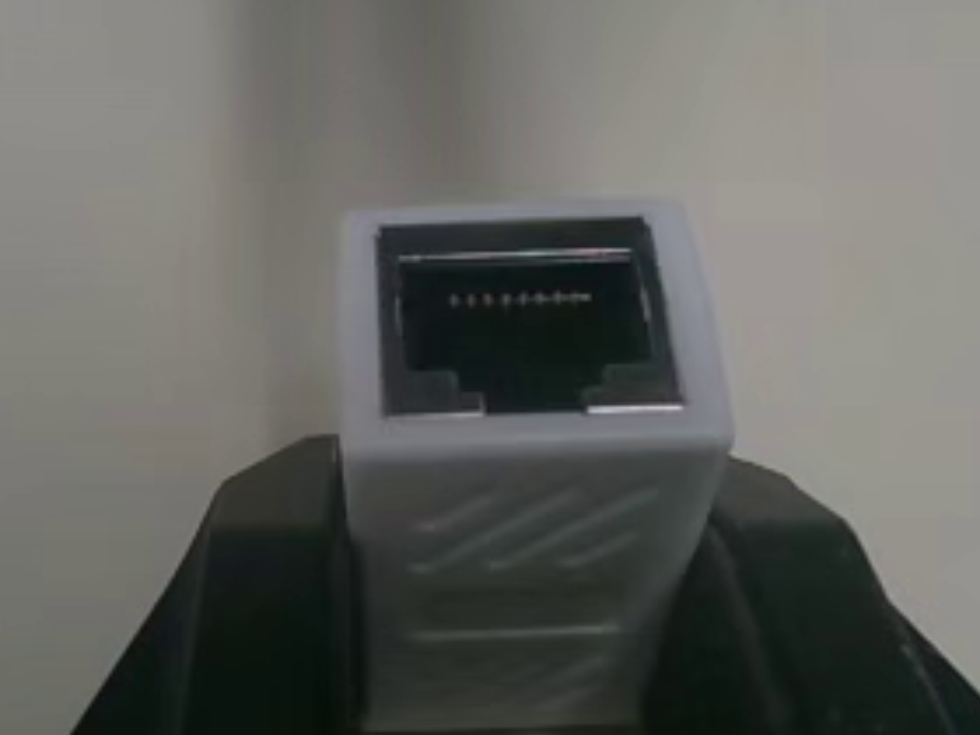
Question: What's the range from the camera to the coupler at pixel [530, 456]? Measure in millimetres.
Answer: Looks like 73 mm.

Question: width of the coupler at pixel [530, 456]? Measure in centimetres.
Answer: Just about 2.0 cm.

